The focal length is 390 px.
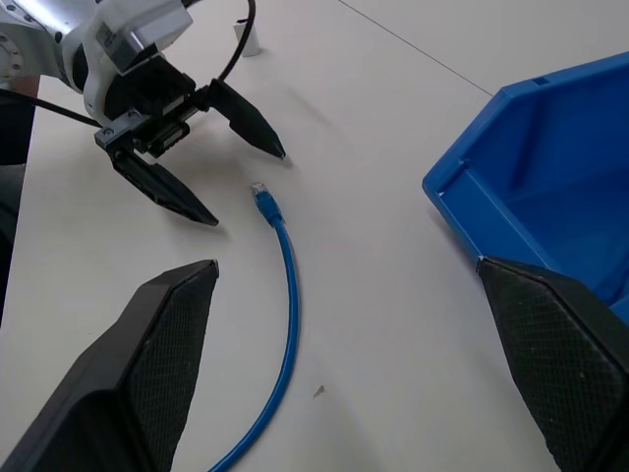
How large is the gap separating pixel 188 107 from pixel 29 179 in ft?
0.553

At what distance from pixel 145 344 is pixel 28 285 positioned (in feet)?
0.835

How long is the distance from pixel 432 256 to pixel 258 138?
155 mm

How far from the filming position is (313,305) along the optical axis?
0.725 ft

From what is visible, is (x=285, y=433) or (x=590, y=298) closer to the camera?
(x=590, y=298)

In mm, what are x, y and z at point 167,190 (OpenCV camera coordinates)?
(-91, -29, 248)

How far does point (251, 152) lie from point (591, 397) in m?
0.283

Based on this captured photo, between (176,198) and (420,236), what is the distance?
156mm

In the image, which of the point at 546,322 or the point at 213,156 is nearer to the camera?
the point at 546,322

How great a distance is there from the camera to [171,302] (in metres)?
0.073

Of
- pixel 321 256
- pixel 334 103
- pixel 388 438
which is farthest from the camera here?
pixel 334 103

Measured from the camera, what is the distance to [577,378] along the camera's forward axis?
65 millimetres

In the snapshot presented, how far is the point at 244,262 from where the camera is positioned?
245mm

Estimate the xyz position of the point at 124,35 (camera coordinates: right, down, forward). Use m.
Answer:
(-0.093, -0.100, 0.192)

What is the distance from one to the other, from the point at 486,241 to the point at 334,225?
100 mm

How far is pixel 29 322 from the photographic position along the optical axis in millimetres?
240

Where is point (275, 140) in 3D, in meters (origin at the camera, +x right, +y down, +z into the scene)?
(-0.025, -0.072, 0.292)

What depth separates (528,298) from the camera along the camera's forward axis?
0.259 feet

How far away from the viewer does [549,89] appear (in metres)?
0.178

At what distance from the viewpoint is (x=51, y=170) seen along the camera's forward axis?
33.5 centimetres

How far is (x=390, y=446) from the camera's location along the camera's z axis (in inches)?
6.73

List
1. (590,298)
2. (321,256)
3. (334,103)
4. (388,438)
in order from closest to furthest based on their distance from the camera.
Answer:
(590,298) < (388,438) < (321,256) < (334,103)

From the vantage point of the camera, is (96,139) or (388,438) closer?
(388,438)
